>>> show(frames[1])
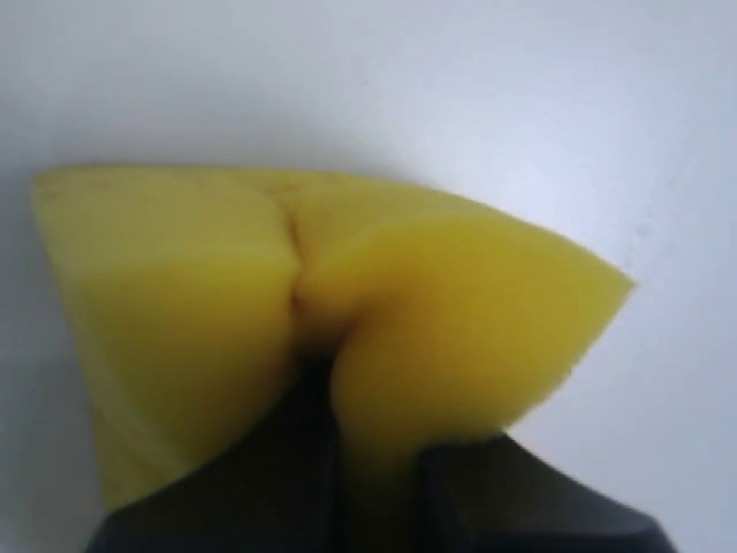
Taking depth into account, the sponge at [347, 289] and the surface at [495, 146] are 2.4 inches apart.
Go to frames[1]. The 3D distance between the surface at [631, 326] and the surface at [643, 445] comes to 1.7 inches.
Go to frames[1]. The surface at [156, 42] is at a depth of 4.5 inches.
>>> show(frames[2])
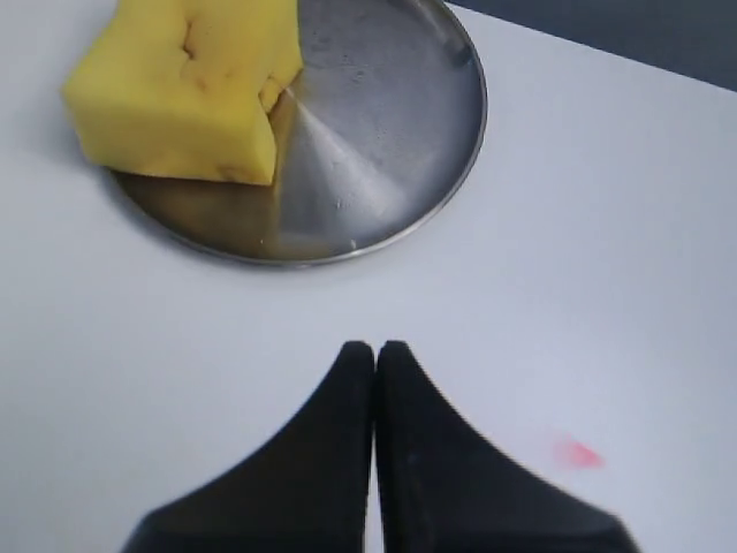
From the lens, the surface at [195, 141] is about 12.6 inches away.
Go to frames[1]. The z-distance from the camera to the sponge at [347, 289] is 4.0 inches.
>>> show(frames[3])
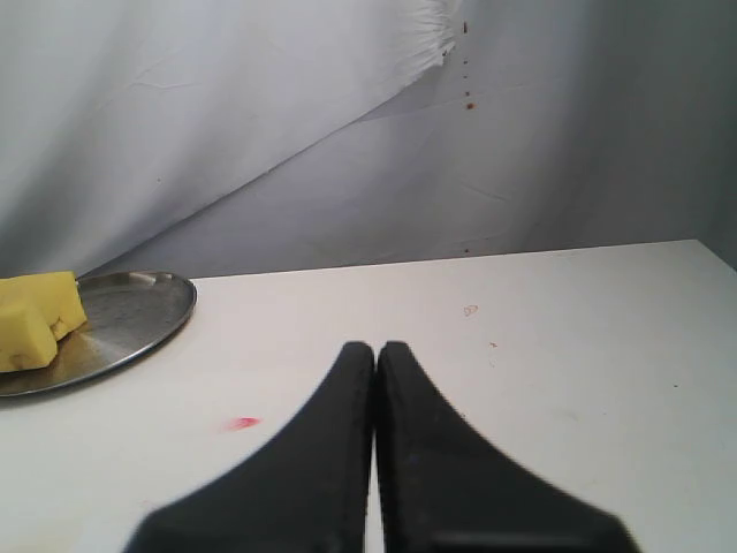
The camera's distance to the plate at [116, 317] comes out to 26.1 inches.
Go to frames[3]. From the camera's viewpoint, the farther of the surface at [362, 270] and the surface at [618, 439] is the surface at [362, 270].
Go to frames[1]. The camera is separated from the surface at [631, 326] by 6.5 inches.
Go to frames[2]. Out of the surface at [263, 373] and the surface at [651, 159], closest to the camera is the surface at [263, 373].
